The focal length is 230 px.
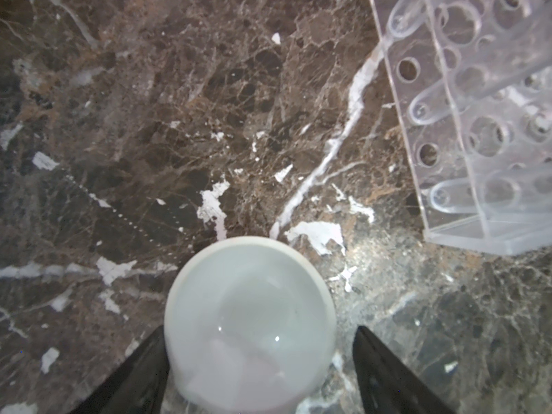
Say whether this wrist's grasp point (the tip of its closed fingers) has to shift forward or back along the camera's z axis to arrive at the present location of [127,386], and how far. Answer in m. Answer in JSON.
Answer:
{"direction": "back", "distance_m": 0.031}

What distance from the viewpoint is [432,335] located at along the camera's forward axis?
0.119 meters

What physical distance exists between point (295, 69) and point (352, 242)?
8.2cm

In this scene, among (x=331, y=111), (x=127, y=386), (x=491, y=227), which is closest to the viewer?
(x=127, y=386)

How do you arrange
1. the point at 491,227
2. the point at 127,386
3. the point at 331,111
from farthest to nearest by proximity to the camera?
the point at 331,111, the point at 491,227, the point at 127,386

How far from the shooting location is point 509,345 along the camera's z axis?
123 millimetres

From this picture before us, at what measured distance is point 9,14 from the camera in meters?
0.098

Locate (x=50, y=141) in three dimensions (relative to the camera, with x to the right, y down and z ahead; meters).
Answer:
(-0.105, -0.028, 0.100)

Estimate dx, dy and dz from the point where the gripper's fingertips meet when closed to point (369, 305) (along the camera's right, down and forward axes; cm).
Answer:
(5.2, -0.6, 2.2)

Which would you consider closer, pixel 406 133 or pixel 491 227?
pixel 491 227

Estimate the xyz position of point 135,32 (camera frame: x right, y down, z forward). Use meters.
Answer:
(-0.067, -0.077, 0.104)

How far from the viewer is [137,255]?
4.11 inches

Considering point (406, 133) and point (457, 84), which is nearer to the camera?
point (457, 84)

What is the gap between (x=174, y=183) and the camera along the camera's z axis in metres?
0.106

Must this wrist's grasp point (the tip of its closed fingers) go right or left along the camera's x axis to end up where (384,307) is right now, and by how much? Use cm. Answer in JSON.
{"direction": "right", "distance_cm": 5.9}

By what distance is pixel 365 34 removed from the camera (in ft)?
0.379

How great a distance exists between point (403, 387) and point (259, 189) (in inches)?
3.22

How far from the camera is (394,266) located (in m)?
0.117

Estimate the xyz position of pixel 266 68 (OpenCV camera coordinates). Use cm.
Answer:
(-0.5, -6.2, 11.1)

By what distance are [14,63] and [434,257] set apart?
0.217 metres

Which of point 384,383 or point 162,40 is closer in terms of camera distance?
point 384,383

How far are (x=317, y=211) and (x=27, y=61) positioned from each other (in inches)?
5.93

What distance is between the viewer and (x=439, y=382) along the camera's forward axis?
0.119 metres

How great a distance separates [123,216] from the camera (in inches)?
4.09

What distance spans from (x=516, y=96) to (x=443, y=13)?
69 mm

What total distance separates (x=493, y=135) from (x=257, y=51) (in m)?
0.099

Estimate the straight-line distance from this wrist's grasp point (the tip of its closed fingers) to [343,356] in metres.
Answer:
0.047
